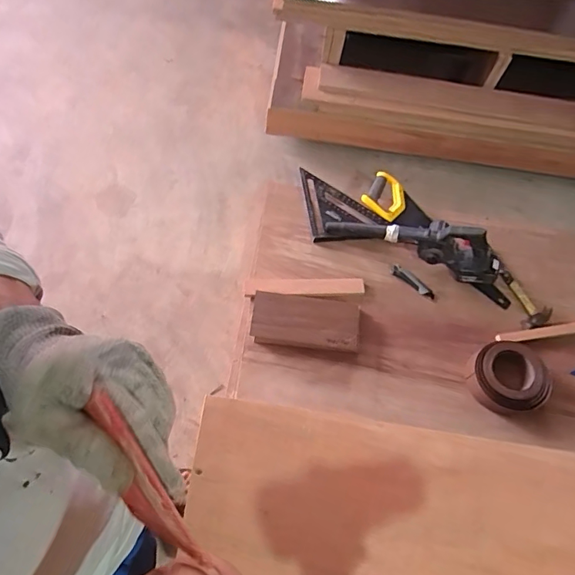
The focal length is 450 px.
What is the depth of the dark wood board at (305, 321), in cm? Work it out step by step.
Opposite edges: (251, 316), (360, 326)
Real size across the view ≈ 32.1 cm
Size in the image = √((360 - 251)² + (326 - 316)²) = 109 px
Depth = focal length · real size / size in the image = 450 · 32.1 / 109 = 132.5 cm
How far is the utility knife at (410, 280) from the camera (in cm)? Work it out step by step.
Opposite edges: (392, 267), (435, 297)
Real size across the view ≈ 16.4 cm
Size in the image = √((435 - 392)² + (297 - 267)²) = 52 px
Depth = focal length · real size / size in the image = 450 · 16.4 / 52 = 141.9 cm
